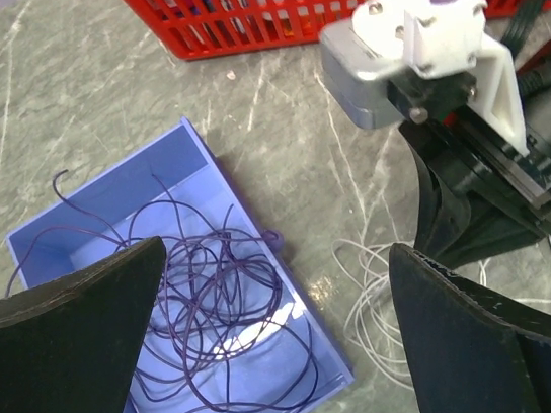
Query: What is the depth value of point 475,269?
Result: 30.7 cm
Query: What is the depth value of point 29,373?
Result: 7.7 cm
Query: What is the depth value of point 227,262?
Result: 34.2 cm
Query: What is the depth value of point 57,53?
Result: 46.3 cm
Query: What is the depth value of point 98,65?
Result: 44.6 cm
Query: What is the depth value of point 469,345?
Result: 8.1 cm
